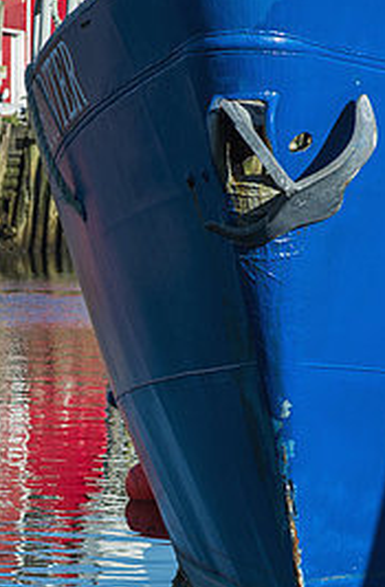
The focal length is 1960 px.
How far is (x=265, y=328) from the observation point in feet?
20.3

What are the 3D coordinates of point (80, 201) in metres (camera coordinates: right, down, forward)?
(-0.45, -0.37, 7.83)

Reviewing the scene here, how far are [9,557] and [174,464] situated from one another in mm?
1685

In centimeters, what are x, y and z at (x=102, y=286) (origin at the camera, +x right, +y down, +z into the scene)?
(-37, -3, 801)

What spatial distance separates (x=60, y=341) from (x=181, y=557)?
14611mm

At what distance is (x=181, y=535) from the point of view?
8.00 meters

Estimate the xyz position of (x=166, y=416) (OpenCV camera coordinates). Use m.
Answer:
(-0.10, 0.47, 7.40)

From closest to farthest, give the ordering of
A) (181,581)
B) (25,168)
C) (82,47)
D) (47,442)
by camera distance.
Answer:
(82,47)
(181,581)
(47,442)
(25,168)

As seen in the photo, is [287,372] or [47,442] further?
[47,442]

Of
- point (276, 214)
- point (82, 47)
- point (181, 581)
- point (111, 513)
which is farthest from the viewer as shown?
point (111, 513)

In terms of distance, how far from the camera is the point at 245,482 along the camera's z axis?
6591 mm

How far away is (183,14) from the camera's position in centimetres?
617

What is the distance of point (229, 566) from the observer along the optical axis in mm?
7131

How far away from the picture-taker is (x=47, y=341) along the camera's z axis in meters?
22.7

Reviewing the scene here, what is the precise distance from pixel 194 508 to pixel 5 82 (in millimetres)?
47801

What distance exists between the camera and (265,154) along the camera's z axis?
234 inches

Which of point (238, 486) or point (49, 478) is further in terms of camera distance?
point (49, 478)

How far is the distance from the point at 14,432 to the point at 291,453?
305 inches

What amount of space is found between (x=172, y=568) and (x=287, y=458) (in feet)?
9.67

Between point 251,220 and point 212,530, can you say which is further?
point 212,530

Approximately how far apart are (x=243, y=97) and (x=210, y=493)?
167cm

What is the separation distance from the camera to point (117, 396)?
8.69 meters

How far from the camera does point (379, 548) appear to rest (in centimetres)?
657
